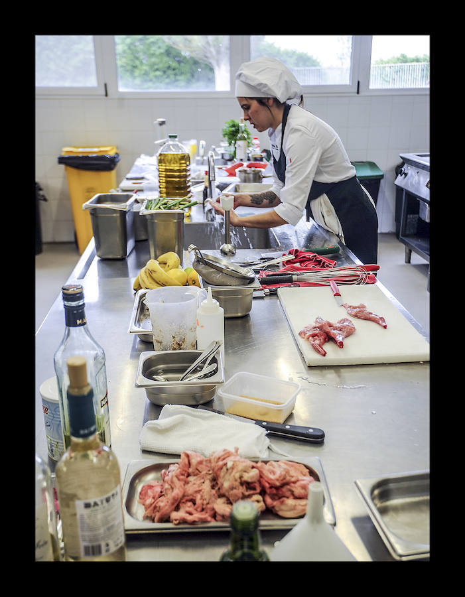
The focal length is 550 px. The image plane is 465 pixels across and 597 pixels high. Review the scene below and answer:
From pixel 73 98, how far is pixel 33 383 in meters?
5.67

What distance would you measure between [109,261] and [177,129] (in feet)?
13.1

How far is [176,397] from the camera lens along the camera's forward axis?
128 centimetres

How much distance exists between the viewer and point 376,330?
1.66 meters

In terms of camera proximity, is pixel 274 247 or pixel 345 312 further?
pixel 274 247

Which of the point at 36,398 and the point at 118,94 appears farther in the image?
the point at 118,94

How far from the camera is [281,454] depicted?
110cm

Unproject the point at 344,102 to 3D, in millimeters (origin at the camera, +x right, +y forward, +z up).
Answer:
(1228, 6066, 2147)

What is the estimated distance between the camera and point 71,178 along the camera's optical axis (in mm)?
5617

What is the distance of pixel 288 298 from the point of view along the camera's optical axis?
1.92 metres

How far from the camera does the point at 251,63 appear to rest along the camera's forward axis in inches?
107

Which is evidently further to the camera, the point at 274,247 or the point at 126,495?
the point at 274,247

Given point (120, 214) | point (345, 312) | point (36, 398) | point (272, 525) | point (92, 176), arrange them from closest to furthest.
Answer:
point (272, 525) < point (36, 398) < point (345, 312) < point (120, 214) < point (92, 176)

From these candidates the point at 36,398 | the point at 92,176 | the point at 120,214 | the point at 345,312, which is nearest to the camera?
the point at 36,398

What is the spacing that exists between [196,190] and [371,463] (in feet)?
9.05

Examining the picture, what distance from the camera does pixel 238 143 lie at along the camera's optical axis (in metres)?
4.71

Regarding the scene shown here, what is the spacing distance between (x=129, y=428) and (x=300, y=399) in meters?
0.40

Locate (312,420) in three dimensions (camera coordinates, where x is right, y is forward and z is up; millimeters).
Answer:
(177, 1230, -270)

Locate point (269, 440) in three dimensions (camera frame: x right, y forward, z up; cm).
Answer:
(8, 114, -29)

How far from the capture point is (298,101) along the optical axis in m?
2.88

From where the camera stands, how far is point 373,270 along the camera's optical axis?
213 cm

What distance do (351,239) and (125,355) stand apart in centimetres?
164

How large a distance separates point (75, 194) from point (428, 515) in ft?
17.4
